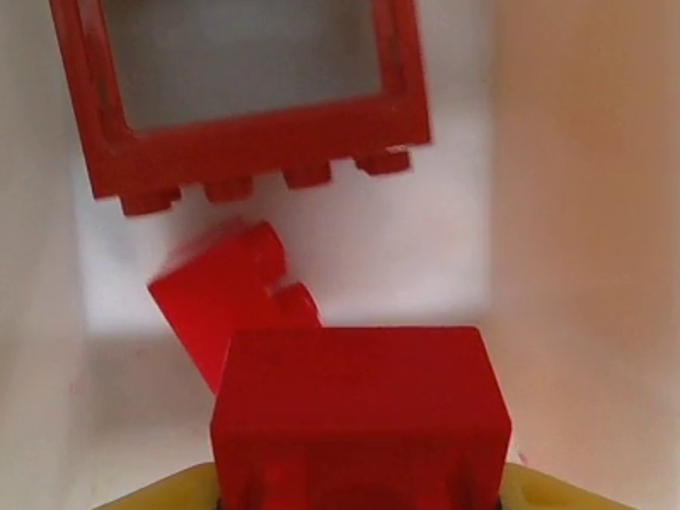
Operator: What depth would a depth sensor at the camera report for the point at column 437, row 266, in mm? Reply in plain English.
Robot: 162 mm.
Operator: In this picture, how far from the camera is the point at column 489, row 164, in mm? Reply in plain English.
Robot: Looks like 159 mm.
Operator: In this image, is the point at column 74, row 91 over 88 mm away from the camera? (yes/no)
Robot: Yes.
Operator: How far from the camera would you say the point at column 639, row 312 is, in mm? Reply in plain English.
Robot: It's roughly 99 mm from the lens.
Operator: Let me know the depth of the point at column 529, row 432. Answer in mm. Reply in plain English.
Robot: I'd say 141 mm.
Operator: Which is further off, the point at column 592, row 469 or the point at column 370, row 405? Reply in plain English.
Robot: Looks like the point at column 592, row 469.
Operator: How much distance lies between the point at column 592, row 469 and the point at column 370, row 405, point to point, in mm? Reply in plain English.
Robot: About 65 mm.
